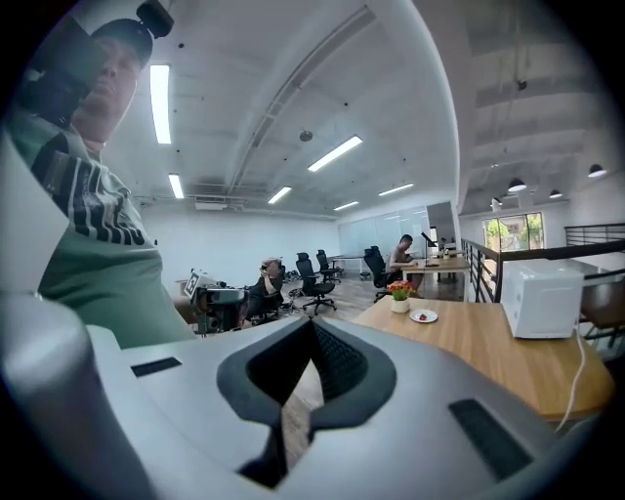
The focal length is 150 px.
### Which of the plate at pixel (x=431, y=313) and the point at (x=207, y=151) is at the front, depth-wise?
The plate at pixel (x=431, y=313)

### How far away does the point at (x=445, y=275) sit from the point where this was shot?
11.0 ft

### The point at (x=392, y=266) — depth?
7.6 ft

